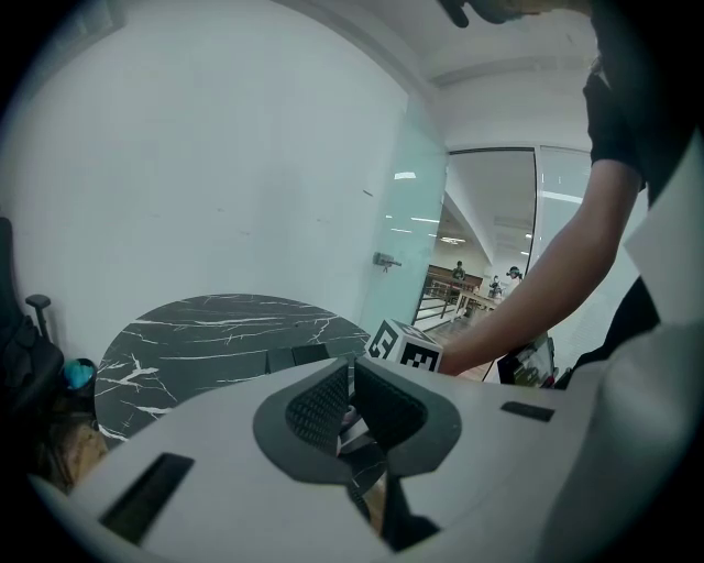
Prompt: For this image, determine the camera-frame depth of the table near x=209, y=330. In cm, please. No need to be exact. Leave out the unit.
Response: 38

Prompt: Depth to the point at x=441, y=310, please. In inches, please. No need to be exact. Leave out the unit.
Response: 133

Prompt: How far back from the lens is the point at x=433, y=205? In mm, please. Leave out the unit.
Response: 1436

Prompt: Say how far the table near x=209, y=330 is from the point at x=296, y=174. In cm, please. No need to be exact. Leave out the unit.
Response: 75

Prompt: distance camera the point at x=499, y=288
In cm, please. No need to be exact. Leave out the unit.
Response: 310

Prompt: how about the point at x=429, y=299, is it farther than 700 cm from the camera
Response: no

